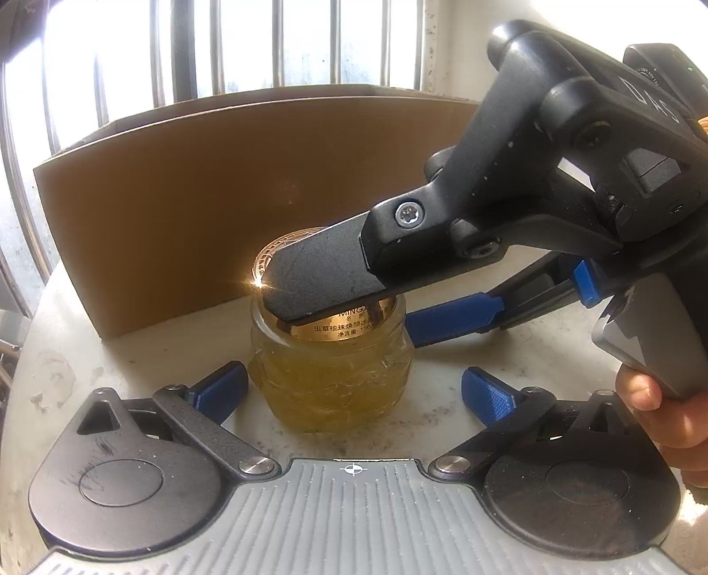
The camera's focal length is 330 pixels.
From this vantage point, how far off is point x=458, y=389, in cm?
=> 17.8 cm
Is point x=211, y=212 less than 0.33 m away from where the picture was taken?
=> yes
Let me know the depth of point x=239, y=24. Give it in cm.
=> 53.7 cm
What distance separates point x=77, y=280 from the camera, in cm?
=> 15.9 cm
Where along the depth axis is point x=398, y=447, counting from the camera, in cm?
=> 14.8 cm
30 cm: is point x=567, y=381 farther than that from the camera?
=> no
